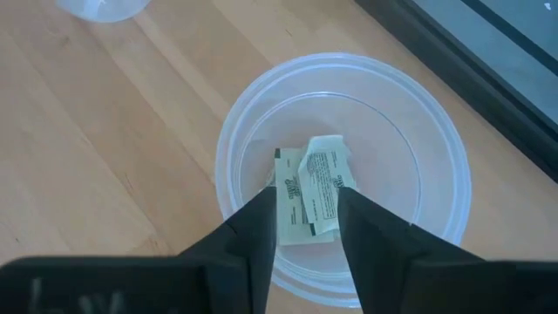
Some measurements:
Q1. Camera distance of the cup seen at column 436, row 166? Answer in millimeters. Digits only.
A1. 126

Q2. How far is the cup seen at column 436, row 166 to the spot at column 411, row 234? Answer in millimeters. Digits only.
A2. 72

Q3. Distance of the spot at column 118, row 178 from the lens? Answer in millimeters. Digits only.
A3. 194

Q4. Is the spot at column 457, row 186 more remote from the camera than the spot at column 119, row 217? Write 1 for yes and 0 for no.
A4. 0

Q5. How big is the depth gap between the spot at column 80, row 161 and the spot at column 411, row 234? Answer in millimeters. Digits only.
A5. 128

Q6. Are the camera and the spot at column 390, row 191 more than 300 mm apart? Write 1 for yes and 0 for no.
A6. 0

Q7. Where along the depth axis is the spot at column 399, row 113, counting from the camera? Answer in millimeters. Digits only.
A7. 138

